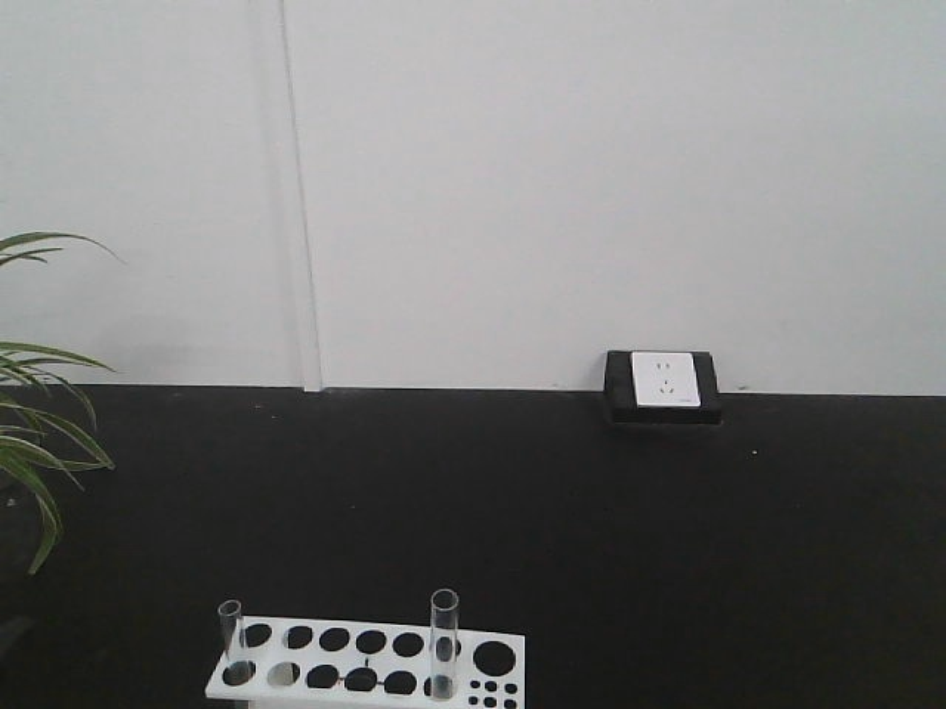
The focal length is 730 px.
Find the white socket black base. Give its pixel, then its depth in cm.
(674, 387), 99.7 cm
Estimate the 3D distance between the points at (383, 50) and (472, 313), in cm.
36.6
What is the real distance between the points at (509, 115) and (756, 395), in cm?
54.6
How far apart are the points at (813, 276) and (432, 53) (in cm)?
59.5
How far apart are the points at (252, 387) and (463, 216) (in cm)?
41.2
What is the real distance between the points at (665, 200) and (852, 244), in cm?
26.2
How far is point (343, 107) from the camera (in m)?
0.924
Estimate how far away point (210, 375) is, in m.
1.097
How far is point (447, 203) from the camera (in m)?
0.973
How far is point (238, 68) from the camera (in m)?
0.916
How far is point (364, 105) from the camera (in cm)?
92.2
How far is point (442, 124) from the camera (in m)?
0.927
